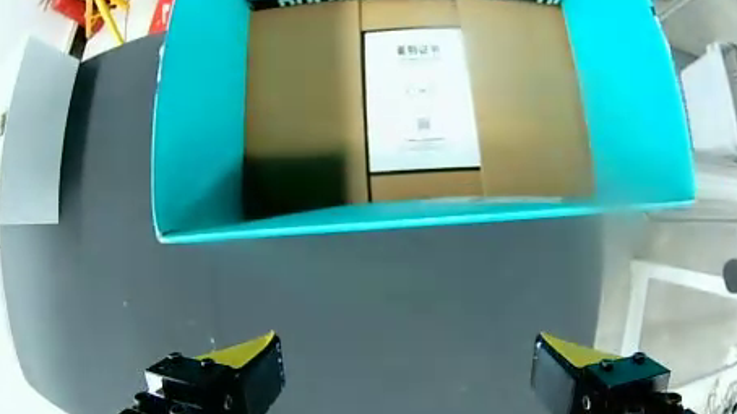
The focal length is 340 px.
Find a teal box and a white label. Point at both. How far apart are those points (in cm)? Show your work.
Teal box: at (379, 223), depth ~ 19.7 cm
White label: at (416, 94), depth ~ 34.7 cm
Difference in the image plane ~ 13.7 cm
Depth difference = 34.7 - 19.7 = 15.0 cm
Total distance = sqrt(difference in the image plane**2 + depth difference**2) = sqrt(13.7**2 + 15.0**2) = 20.3 cm
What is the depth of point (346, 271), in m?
0.35
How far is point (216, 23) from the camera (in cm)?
25.8
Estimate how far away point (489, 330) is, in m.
0.35
